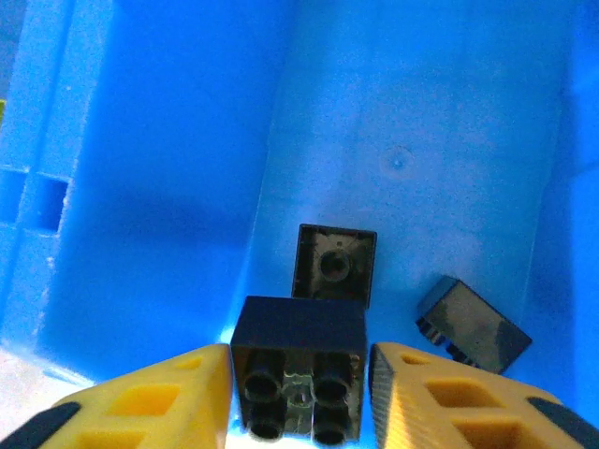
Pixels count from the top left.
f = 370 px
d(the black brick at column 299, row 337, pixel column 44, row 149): 0.071 m.
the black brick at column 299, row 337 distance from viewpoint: 0.085 m.
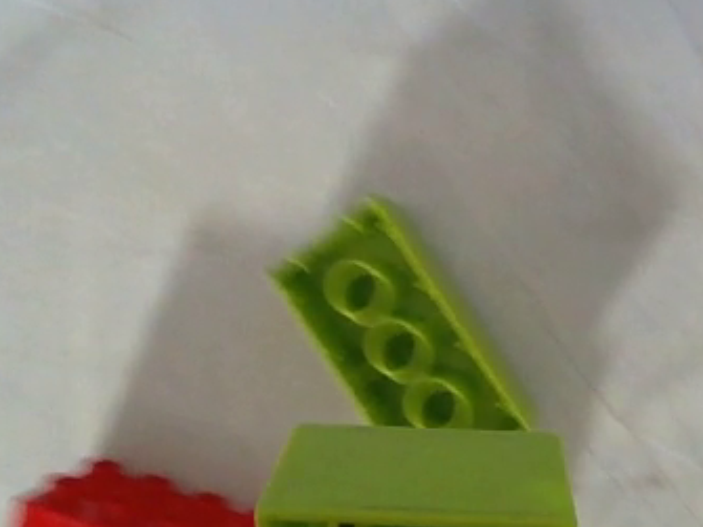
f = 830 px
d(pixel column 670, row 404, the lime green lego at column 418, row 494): 0.129 m.
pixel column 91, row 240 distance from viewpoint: 0.234 m.
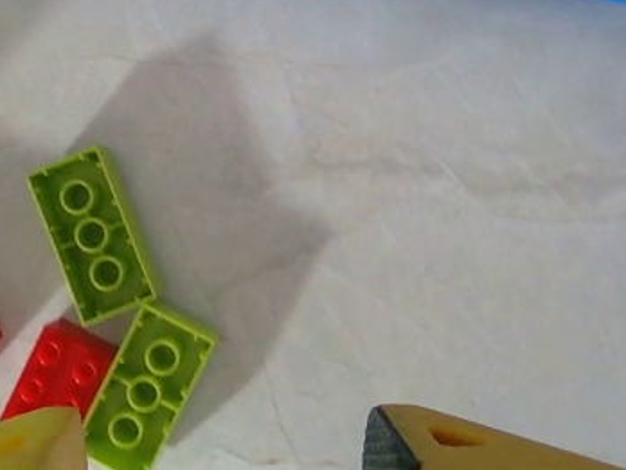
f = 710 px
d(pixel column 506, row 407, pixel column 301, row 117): 0.142 m.
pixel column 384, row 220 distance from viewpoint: 0.294 m.
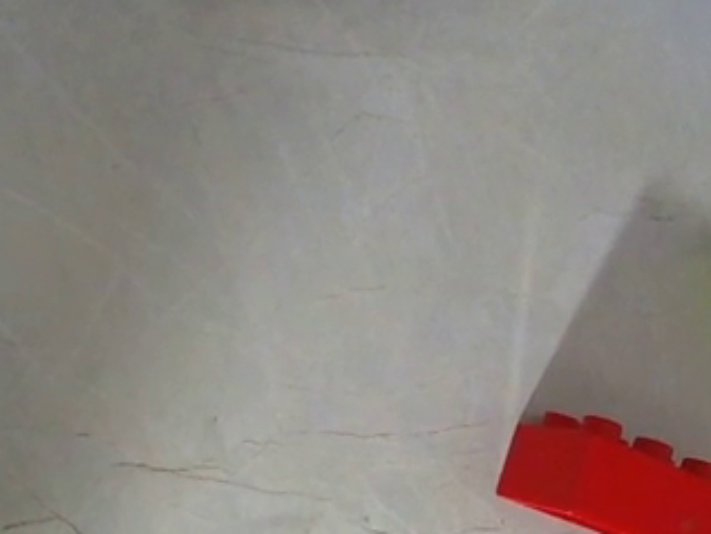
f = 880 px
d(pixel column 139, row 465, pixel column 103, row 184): 0.060 m.
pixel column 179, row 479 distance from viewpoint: 0.187 m.
